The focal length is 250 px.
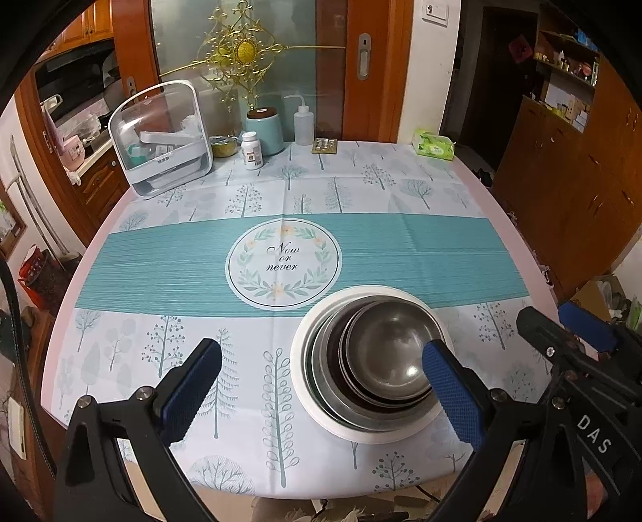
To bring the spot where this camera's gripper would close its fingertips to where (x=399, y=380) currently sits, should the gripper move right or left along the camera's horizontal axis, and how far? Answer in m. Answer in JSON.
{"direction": "right", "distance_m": 0.083}

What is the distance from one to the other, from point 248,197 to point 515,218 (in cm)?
206.0

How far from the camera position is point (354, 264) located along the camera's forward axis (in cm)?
42.1

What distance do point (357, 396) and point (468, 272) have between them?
33.2 centimetres

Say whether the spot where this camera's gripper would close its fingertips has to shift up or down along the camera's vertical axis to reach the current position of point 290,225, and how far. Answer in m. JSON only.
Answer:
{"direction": "up", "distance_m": 0.127}

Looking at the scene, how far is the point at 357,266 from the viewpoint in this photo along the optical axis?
41.8 cm

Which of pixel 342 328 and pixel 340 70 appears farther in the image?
pixel 340 70

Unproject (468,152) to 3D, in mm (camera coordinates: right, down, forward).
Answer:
(1926, -1540, 2485)

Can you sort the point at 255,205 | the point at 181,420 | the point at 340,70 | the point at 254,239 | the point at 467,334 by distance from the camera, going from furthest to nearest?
1. the point at 340,70
2. the point at 255,205
3. the point at 254,239
4. the point at 467,334
5. the point at 181,420

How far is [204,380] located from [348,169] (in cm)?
62.6

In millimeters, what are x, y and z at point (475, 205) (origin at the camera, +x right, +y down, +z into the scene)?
(410, -175, 540)

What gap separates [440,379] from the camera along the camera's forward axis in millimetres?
90

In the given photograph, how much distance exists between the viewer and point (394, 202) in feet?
1.733

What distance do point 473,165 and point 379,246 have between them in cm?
272.6

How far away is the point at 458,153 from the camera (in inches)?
95.57

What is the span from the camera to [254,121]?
570mm

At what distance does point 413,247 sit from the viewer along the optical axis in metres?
0.445

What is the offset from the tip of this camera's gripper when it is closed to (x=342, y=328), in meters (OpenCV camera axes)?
(0.026, 0.026, 0.136)

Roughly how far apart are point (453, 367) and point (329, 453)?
248 millimetres

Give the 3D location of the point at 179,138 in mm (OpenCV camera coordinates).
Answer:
(-360, -345, 496)

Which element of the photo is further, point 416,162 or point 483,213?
point 416,162

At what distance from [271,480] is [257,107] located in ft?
2.984

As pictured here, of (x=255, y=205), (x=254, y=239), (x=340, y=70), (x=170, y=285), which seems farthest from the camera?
(x=340, y=70)

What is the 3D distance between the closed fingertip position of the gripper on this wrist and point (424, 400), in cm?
18.2

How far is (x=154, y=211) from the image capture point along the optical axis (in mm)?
525

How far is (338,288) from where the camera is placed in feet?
1.283

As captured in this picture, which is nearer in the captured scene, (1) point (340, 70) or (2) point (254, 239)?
(2) point (254, 239)
